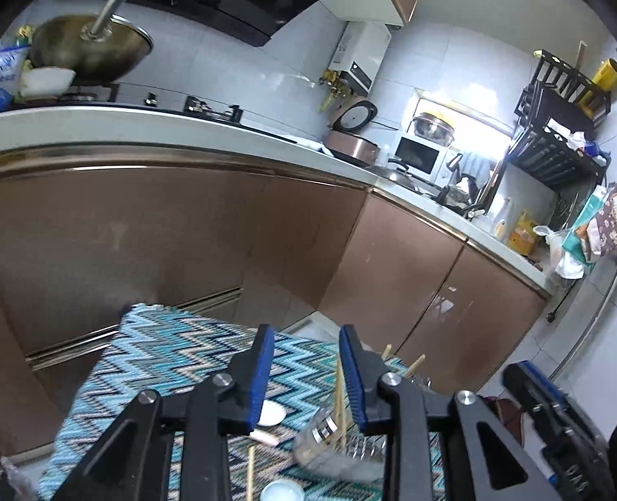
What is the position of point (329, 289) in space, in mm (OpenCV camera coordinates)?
(98, 188, 1205)

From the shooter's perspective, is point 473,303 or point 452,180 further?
point 452,180

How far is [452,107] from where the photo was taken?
4.197ft

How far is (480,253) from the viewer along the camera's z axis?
0.81m

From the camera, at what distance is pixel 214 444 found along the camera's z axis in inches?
1.93

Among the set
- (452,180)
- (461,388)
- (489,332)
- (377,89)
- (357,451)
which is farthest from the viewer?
(377,89)

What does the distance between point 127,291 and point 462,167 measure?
1353 mm

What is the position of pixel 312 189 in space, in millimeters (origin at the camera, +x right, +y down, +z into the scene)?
(10, -169, 688)

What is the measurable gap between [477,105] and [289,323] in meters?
1.68

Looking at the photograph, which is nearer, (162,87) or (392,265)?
(162,87)

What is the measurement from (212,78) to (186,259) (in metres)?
0.77

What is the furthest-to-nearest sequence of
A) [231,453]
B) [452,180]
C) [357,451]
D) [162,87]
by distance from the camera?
[452,180] > [162,87] > [231,453] > [357,451]

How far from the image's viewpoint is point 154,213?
354 mm

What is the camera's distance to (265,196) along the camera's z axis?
0.55m

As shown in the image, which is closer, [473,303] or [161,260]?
[161,260]

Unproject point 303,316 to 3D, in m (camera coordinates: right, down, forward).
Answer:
(-0.024, 0.306, 1.157)

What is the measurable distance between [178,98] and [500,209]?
5.395ft

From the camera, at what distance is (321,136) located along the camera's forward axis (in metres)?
1.48

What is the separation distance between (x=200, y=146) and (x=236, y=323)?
531 mm

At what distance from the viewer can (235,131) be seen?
1.289ft

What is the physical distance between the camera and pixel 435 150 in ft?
4.19

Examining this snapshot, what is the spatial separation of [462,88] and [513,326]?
55.58 inches

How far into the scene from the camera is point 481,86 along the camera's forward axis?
1.08 meters
